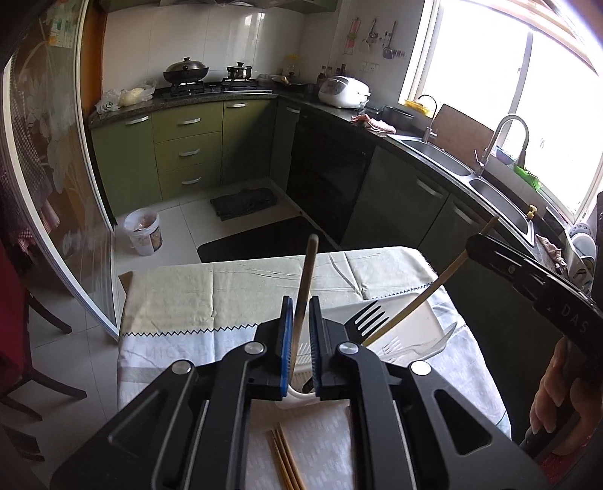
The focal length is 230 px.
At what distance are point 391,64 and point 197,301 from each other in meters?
1.729

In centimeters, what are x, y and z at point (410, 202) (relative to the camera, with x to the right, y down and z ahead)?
(46.5, -18.7, 87.9)

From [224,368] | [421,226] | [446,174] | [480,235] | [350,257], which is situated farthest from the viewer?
[421,226]

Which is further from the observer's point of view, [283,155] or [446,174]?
[283,155]

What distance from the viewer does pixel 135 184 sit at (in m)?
1.201

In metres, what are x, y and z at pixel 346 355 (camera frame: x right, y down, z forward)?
(0.016, 0.037, 0.073)

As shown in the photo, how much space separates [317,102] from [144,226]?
4.266 feet

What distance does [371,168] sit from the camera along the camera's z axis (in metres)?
0.994

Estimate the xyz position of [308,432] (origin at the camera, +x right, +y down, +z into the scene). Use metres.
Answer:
(0.011, 0.223, 0.214)

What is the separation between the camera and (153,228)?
111.3 cm

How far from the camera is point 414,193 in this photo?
0.847m

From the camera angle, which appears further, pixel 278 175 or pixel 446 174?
pixel 278 175

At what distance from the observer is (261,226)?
4.971ft

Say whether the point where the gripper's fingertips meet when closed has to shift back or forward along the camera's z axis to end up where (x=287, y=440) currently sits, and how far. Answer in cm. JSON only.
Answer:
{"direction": "forward", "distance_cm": 7.3}

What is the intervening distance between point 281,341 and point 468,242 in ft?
0.440

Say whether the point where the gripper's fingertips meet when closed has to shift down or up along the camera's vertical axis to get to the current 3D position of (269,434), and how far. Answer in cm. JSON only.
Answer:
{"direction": "down", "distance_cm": 18.5}

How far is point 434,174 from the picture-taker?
742 mm

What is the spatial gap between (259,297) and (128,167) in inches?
53.87

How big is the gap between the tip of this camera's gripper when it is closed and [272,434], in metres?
0.203

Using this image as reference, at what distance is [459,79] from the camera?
888 millimetres

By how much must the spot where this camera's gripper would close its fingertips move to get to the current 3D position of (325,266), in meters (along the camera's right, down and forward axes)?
(0.045, 0.000, 0.281)

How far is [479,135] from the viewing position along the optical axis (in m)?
0.873

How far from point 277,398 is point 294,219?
155.8cm

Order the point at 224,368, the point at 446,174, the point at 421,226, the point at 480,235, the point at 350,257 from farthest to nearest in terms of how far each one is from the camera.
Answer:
the point at 421,226
the point at 446,174
the point at 350,257
the point at 480,235
the point at 224,368

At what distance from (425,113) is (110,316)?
79.54 inches

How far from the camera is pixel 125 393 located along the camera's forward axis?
0.626ft

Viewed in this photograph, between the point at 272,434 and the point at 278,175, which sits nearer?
the point at 272,434
